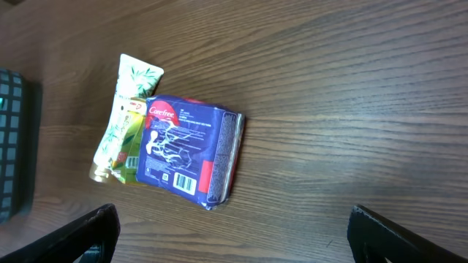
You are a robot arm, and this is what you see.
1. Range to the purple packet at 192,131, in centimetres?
28.5 cm
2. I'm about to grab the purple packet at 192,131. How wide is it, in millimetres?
131 mm
